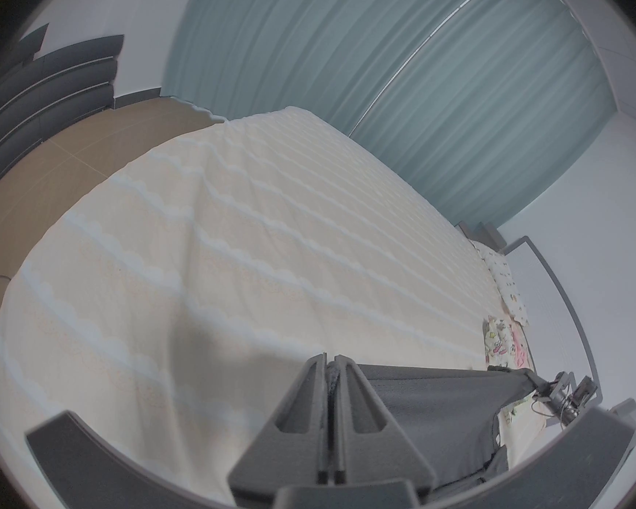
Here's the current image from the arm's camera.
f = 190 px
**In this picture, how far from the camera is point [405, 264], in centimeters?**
~40.8cm

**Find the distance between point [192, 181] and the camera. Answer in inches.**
~9.0in

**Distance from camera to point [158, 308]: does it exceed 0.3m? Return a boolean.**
False

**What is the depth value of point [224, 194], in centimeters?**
~25.7cm

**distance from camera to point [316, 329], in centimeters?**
~20.6cm

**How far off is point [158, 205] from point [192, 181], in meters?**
~0.064m

